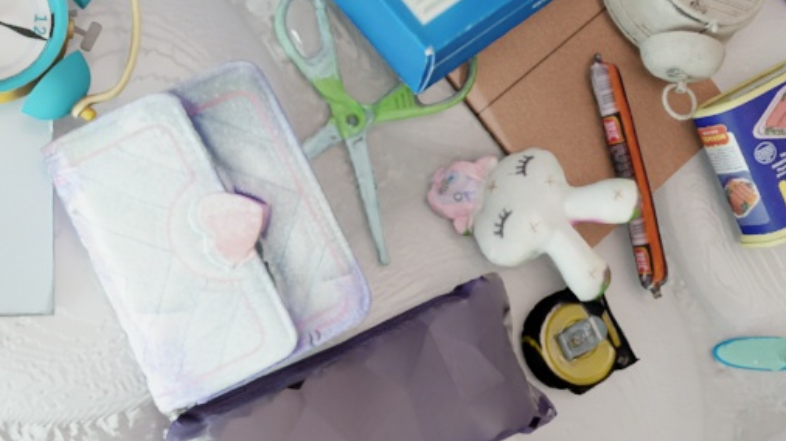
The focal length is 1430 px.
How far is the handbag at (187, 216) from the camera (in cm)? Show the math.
Edges: (138, 98), (270, 372)
Real span ≈ 16.2 cm
Span in the image = √((270 − 138)² + (372 − 98)²) = 304 px
Distance from the camera = focal length × real span / span in the image = 1430 × 16.2 / 304 = 76.2 cm
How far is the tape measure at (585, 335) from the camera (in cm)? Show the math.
Edges: (546, 295), (595, 387)
Real span ≈ 6.1 cm
Span in the image = √((595 − 546)² + (387 − 295)²) = 104 px
Distance from the camera = focal length × real span / span in the image = 1430 × 6.1 / 104 = 83.9 cm
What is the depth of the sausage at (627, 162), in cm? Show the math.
Edges: (598, 55), (659, 297)
Real span ≈ 15.3 cm
Span in the image = √((659 − 598)² + (297 − 55)²) = 250 px
Distance from the camera = focal length × real span / span in the image = 1430 × 15.3 / 250 = 87.5 cm
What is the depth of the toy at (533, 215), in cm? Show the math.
Edges: (426, 193), (607, 264)
Real span ≈ 11.3 cm
Span in the image = √((607 − 426)² + (264 − 193)²) = 194 px
Distance from the camera = focal length × real span / span in the image = 1430 × 11.3 / 194 = 83.3 cm
